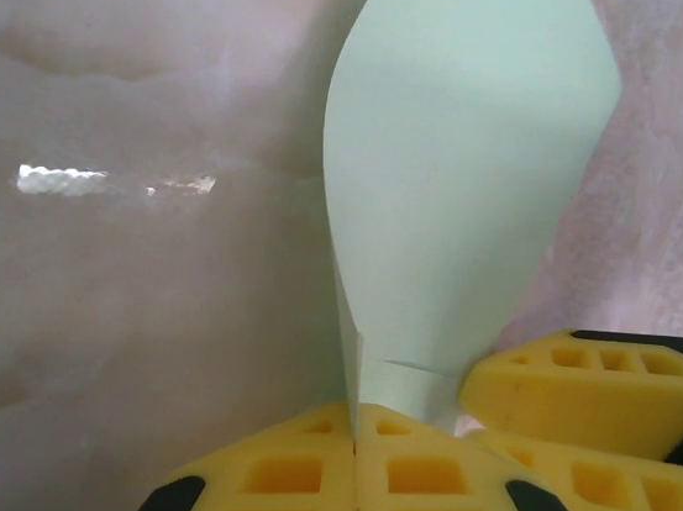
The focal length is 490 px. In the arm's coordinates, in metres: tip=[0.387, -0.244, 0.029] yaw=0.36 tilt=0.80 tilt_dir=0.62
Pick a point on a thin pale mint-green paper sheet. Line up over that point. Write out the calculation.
Thin pale mint-green paper sheet: pixel (474, 94)
Spot straight below the gripper: (315, 401)
Gap right in the picture ≈ 0.050 m
Gap up in the picture ≈ 0.062 m
Picture right, in the arm's axes = (cos(yaw), sin(yaw)) = (cos(0.36), sin(0.36)) = (0.936, 0.352)
Picture up, in the arm's axes = (-sin(yaw), cos(yaw)) = (-0.352, 0.936)
Move = gap right · picture right + gap up · picture up = 0.050 · (0.936, 0.352) + 0.062 · (-0.352, 0.936) = (0.025, 0.076) m
Goal = tip + move = (0.387, -0.244) + (0.025, 0.076) = (0.412, -0.168) m
Length of the move = √(0.025² + 0.076²) = 0.080 m
Lined up before moving (within 0.02 m)? 0.080 ≥ 0.02, so no
